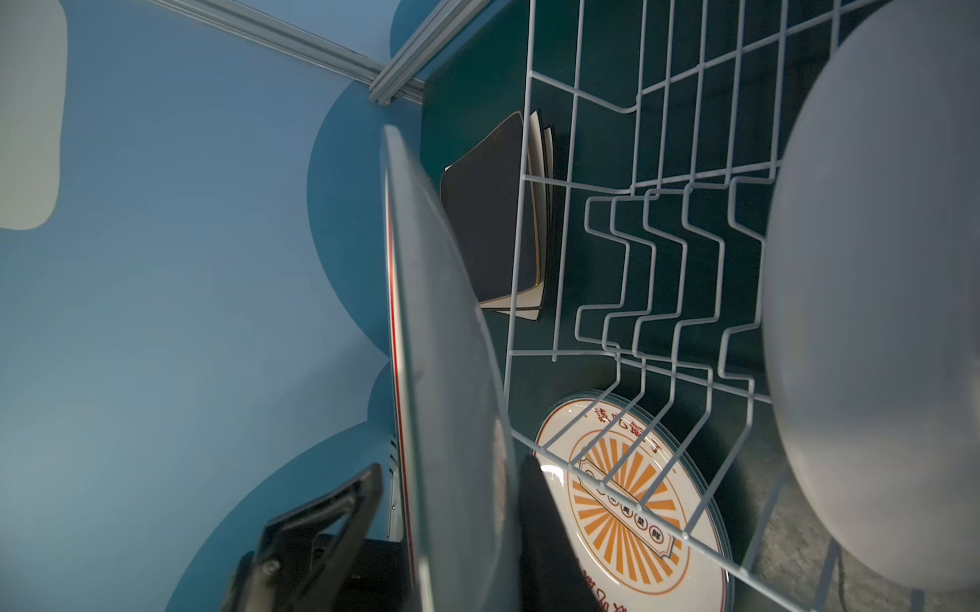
Measured at the fingertips, my distance to the plain white plate at (874, 317) is 11 cm.
